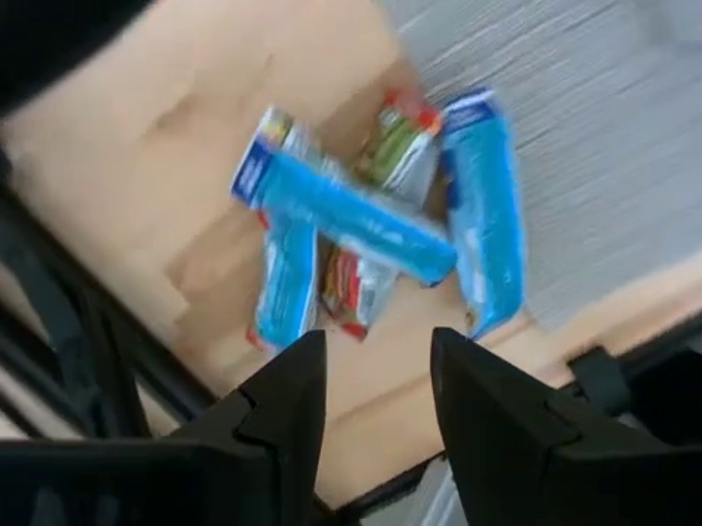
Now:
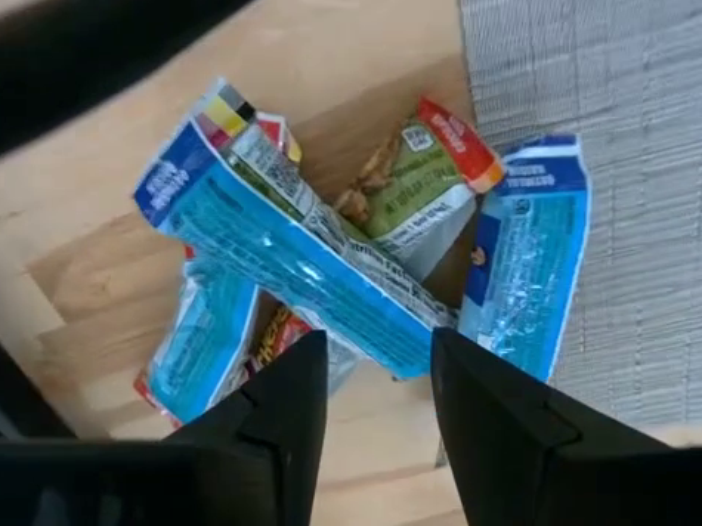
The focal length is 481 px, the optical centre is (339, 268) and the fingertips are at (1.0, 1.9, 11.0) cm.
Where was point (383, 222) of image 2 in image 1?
[383, 171]
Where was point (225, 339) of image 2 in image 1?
[301, 278]
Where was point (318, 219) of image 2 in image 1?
[342, 180]
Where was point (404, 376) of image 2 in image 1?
[428, 278]
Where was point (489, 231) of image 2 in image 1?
[449, 158]
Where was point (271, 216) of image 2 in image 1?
[316, 181]
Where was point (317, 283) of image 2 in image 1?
[353, 220]
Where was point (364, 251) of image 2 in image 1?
[376, 197]
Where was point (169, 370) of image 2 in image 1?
[270, 310]
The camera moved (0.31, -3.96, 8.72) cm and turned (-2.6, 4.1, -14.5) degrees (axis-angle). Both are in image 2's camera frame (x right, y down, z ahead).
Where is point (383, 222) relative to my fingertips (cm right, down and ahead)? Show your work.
In image 1: (383, 171)
Lens distortion: small
Without the rotation = (383, 171) rotated by (2.6, -4.1, 14.5) degrees = (375, 159)
Parallax in y = 159 - 222 = -63 px
Pixels from centre = 159 - 268 = -109 px
Depth = (focal length * move down - pixels from centre * move ahead) / parallax = (481 * (-3.96) - (-109) * 8.72) / (-63) = (-1904.76 - (-950.48)) / (-63) = -954.28 / (-63) = 15.1 cm
Right of the camera = (x - centre x) * depth / focal length = (383 - 339) * 15.1 / 481 = 1.4 cm
Down from the camera = (y - centre y) * depth / focal length = (222 - 268) * 15.1 / 481 = -1.4 cm
From the fingertips = (right, down, depth) - fingertips = (1.4, -1.4, 15.1) - (1.0, 1.9, 11.0) = (0.4, -3.3, 4.1) cm
Would closing now pinch that exact spot? no
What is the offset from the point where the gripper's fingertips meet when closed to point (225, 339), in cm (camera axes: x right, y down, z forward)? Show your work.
In image 1: (301, 278)
Lens distortion: small
Without the rotation = (301, 278) rotated by (2.6, -4.1, 14.5) degrees = (268, 242)
Parallax in y = 242 - 339 = -97 px
Pixels from centre = 242 - 268 = -26 px
Depth = (focal length * move down - pixels from centre * move ahead) / parallax = (481 * (-3.96) - (-26) * 8.72) / (-97) = (-1904.76 - (-226.72)) / (-97) = -1678.04 / (-97) = 17.3 cm
Right of the camera = (x - centre x) * depth / focal length = (225 - 339) * 17.3 / 481 = -4.1 cm
Down from the camera = (y - centre y) * depth / focal length = (339 - 268) * 17.3 / 481 = 2.6 cm
From the fingertips = (right, down, depth) - fingertips = (-4.1, 2.6, 17.3) - (1.0, 1.9, 11.0) = (-5.1, 0.7, 6.3) cm
Would closing now pinch that exact spot? no
